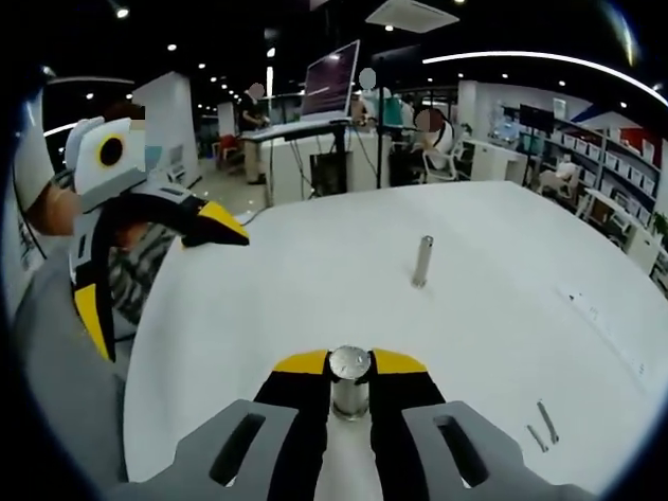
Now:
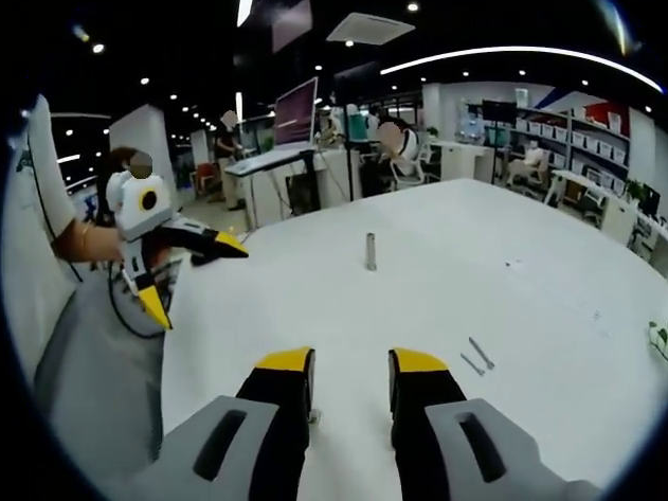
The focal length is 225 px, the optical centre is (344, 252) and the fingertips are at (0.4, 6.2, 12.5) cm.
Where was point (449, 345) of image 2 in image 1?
[517, 414]
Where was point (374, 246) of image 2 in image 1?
[428, 255]
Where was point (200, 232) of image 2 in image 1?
[180, 201]
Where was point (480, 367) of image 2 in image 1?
[544, 442]
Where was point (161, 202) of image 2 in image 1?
[129, 157]
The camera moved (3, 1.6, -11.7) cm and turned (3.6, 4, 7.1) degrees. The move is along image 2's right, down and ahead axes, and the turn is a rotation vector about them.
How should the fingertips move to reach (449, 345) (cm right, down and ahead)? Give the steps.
Same point in image 1: (517, 414)
Lens distortion: too large to triangulate
Depth by eye ≈ 22.7 cm
Right of the camera ≈ 12.2 cm
Down from the camera ≈ 11.0 cm
Offset = (right, down, depth) - fingertips = (12.2, 11.0, 22.7) - (0.4, 6.2, 12.5) = (11.8, 4.8, 10.2) cm
Would closing now pinch that exact spot? no
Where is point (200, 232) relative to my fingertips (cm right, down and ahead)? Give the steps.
Same point in image 1: (180, 201)
Lens distortion: too large to triangulate
Depth by eye ≈ 23.7 cm
Right of the camera ≈ -17.9 cm
Down from the camera ≈ -2.4 cm
Offset = (right, down, depth) - fingertips = (-17.9, -2.4, 23.7) - (0.4, 6.2, 12.5) = (-18.3, -8.6, 11.2) cm
Would closing now pinch that exact spot? no
